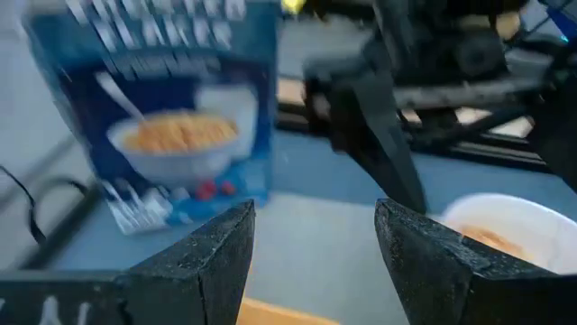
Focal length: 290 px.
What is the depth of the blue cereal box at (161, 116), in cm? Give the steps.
Physical span: about 20.0 cm
Edges: (63, 116), (273, 116)
Span in pixels = 273 - 63 = 210 px
Distance from the camera = focal length * physical span / span in pixels = 290 * 20.0 / 210 = 27.6 cm
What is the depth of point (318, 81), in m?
0.172
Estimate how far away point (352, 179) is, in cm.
46.0
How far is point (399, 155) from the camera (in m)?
0.144
